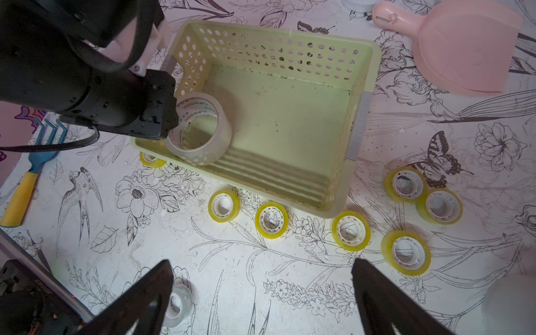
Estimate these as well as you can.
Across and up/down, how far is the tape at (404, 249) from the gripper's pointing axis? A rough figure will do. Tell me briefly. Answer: You'd move 19 cm to the right and 12 cm down.
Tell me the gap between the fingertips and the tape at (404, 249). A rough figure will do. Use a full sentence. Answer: The tape at (404, 249) is located 25 cm from the end effector's fingertips.
